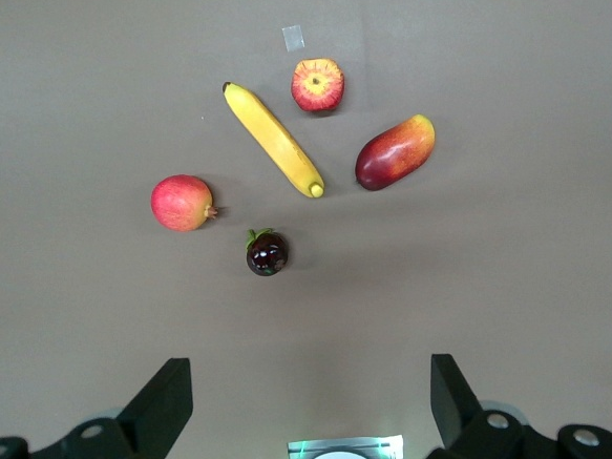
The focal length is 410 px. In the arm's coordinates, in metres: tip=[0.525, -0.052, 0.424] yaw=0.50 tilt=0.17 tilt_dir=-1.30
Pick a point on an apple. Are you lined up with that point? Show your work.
Apple: pixel (318, 81)
Where the gripper would land: (342, 180)
Gap right in the picture ≈ -0.026 m
Gap up in the picture ≈ 0.132 m
Picture right, in the arm's axes = (cos(yaw), sin(yaw)) = (cos(0.50), sin(0.50)) = (0.878, 0.479)
Picture up, in the arm's axes = (-sin(yaw), cos(yaw)) = (-0.479, 0.878)
Move = gap right · picture right + gap up · picture up = -0.026 · (0.878, 0.479) + 0.132 · (-0.479, 0.878) = (-0.086, 0.103) m
Target = tip + move = (0.525, -0.052) + (-0.086, 0.103) = (0.439, 0.051) m
Length of the move = √((-0.086)² + 0.103²) = 0.134 m
Lined up (within 0.02 m)? 0.134 ≥ 0.02, so no
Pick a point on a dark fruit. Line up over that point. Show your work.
Dark fruit: pixel (267, 248)
Where the gripper would land: (342, 180)
Gap right in the picture ≈ -0.104 m
Gap up in the picture ≈ -0.083 m
Picture right, in the arm's axes = (cos(yaw), sin(yaw)) = (cos(0.50), sin(0.50)) = (0.878, 0.479)
Picture up, in the arm's axes = (-sin(yaw), cos(yaw)) = (-0.479, 0.878)
Move = gap right · picture right + gap up · picture up = -0.104 · (0.878, 0.479) + (-0.083) · (-0.479, 0.878) = (-0.052, -0.123) m
Target = tip + move = (0.525, -0.052) + (-0.052, -0.123) = (0.473, -0.175) m
Length of the move = √((-0.052)² + (-0.123)²) = 0.134 m
Lined up to begin with (within 0.02 m)? 0.134 ≥ 0.02, so no
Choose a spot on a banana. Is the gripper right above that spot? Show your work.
Banana: pixel (265, 127)
Where the gripper would land: (342, 180)
Gap right in the picture ≈ -0.100 m
Gap up in the picture ≈ 0.077 m
Picture right, in the arm's axes = (cos(yaw), sin(yaw)) = (cos(0.50), sin(0.50)) = (0.878, 0.479)
Picture up, in the arm's axes = (-sin(yaw), cos(yaw)) = (-0.479, 0.878)
Move = gap right · picture right + gap up · picture up = -0.100 · (0.878, 0.479) + 0.077 · (-0.479, 0.878) = (-0.125, 0.020) m
Target = tip + move = (0.525, -0.052) + (-0.125, 0.020) = (0.400, -0.032) m
Length of the move = √((-0.125)² + 0.020²) = 0.127 m
Lined up (within 0.02 m)? 0.127 ≥ 0.02, so no
